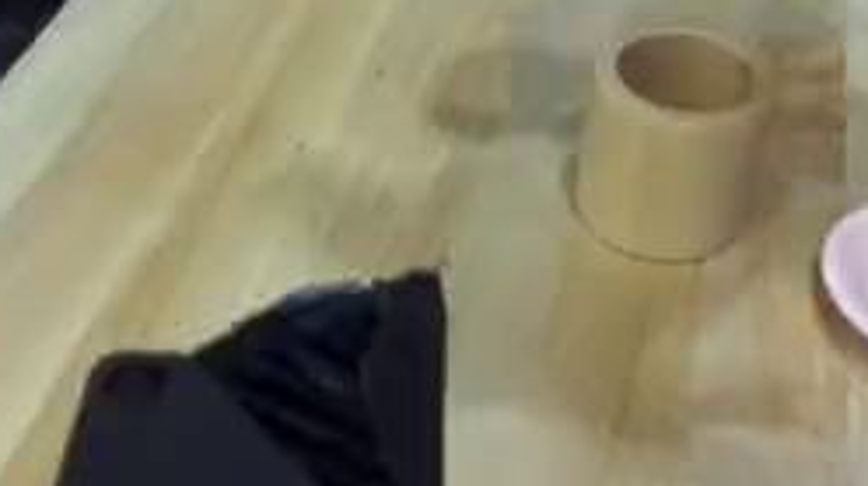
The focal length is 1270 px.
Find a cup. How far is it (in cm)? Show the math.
Location: (677, 110)
Endpoints: (648, 256), (693, 33)
Size in pixels = √((693 − 648)² + (256 − 33)²) = 227 px
Real size ≈ 7.5 cm
Depth = focal length × real size / size in pixels = 1270 × 7.5 / 227 = 42.0 cm
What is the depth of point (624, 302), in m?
0.410
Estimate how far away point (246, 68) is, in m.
0.499
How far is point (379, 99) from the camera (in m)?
0.488
